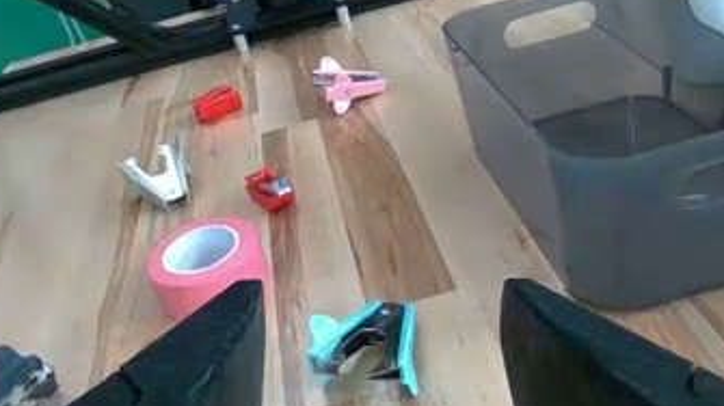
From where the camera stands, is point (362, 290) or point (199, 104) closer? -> point (362, 290)
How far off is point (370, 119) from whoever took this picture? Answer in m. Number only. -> 0.512
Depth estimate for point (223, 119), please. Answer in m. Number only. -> 0.570
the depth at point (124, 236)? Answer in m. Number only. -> 0.446
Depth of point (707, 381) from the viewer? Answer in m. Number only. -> 0.074
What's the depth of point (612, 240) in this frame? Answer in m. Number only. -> 0.281
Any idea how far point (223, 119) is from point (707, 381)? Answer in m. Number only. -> 0.525
